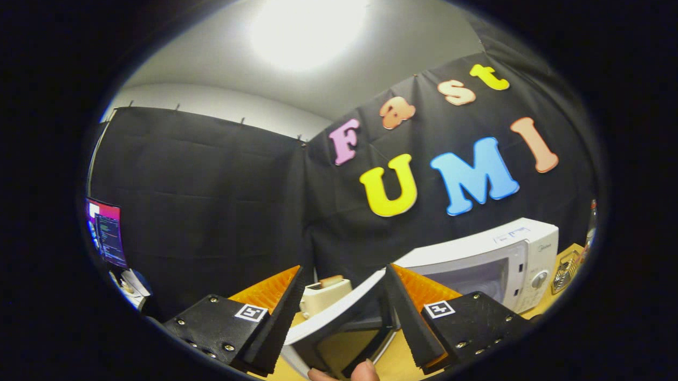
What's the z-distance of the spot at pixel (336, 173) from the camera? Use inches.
44.4 in

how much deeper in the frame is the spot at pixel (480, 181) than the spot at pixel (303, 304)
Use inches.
3.5 in

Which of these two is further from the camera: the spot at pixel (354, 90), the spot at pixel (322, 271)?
the spot at pixel (354, 90)

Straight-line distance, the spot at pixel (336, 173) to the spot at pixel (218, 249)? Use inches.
34.5 in

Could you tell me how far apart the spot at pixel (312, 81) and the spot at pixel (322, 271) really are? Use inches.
95.2 in

